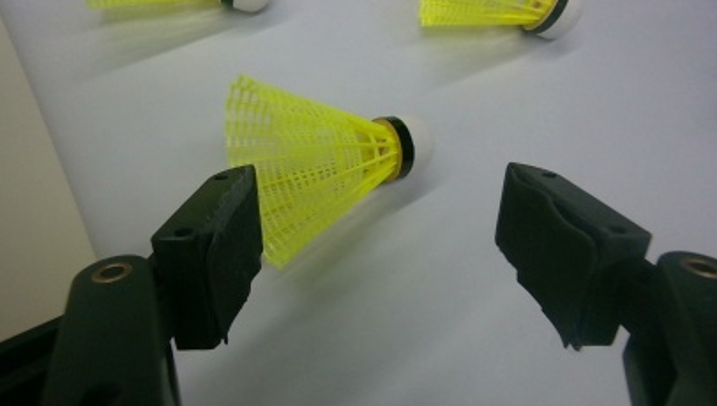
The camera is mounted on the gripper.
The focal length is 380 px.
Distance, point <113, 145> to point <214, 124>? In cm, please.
4.3
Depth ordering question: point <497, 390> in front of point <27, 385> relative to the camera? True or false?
false
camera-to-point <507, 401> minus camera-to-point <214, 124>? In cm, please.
-3.1
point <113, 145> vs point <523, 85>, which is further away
point <523, 85>
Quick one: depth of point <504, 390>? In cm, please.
14.4
